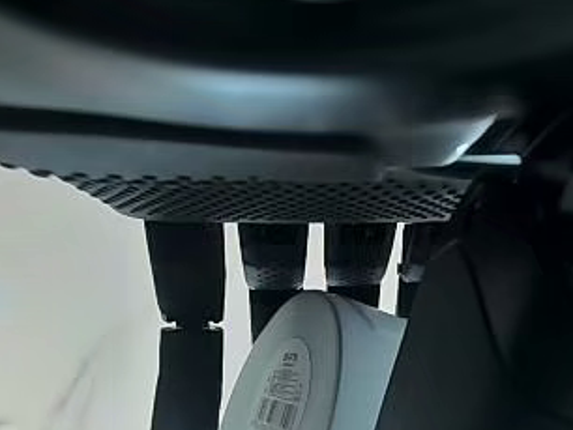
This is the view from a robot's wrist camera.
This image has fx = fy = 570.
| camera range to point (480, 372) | 0.060 m |
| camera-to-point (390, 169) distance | 0.073 m |
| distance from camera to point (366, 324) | 0.107 m |
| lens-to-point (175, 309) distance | 0.154 m |
